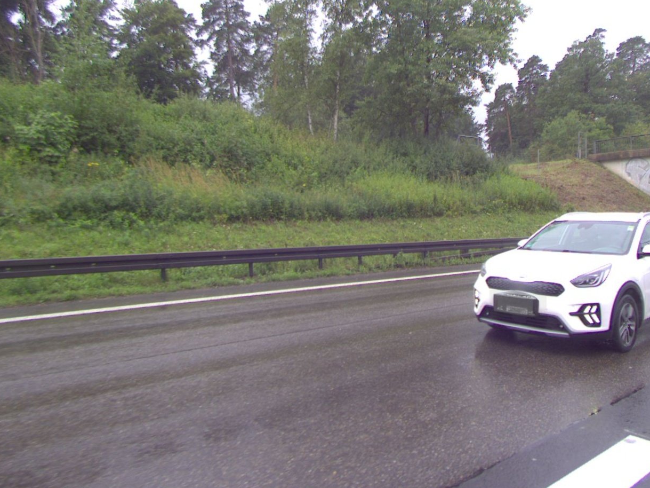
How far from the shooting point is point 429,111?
2823 centimetres

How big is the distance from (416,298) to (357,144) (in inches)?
665

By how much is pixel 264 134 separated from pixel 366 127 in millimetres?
8494

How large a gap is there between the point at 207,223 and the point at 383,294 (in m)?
6.30

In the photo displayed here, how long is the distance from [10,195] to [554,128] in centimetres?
5784

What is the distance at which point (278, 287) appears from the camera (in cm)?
1207

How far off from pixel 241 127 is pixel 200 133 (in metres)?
1.44

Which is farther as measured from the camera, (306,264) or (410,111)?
(410,111)

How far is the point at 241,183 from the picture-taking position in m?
16.0

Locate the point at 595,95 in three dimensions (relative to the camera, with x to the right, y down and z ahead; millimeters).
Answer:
(35342, -18503, 66001)

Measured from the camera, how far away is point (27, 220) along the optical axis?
12022 mm

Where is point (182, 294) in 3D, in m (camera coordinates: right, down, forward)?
(-2.75, 0.93, 10.53)

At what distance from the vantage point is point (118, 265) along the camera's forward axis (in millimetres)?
10362

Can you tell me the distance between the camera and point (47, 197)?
12700 mm

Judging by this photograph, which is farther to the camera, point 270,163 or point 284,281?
point 270,163

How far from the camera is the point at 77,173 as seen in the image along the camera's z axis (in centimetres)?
1456

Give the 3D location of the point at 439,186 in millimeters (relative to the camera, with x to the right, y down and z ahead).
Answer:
(4784, -2302, 21694)

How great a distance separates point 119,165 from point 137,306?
26.1 feet

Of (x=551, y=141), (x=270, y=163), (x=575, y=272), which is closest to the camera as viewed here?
(x=575, y=272)

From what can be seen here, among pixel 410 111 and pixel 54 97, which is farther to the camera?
pixel 410 111

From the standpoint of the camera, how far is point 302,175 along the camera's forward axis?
18.9 meters

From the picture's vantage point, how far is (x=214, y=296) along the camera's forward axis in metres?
9.88

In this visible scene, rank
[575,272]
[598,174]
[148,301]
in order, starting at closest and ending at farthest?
[575,272], [148,301], [598,174]
